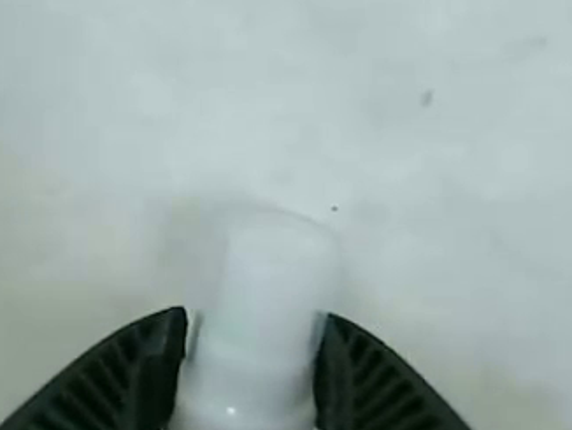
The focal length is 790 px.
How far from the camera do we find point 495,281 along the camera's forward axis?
5.57 inches

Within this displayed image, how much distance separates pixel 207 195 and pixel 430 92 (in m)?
0.04

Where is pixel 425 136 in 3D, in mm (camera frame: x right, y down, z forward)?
(23, -13, 133)

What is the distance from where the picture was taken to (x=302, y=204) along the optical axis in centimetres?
14.0

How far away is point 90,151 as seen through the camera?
0.14 m

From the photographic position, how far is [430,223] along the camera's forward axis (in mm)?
139

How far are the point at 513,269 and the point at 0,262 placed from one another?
0.10 meters

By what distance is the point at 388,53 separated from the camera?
13.0 cm

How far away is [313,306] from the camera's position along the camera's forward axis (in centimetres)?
13.3

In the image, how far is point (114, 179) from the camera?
14.3 cm

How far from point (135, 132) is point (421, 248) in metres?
0.05

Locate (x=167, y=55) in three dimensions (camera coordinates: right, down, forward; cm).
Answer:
(-2.0, -2.7, 13.5)

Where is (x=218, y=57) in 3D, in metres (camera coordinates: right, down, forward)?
(-0.011, -0.026, 0.134)

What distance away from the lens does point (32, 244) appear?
5.83 inches

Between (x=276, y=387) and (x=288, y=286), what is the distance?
0.054ft

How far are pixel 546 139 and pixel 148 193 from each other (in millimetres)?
68

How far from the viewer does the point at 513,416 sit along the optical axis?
149 mm
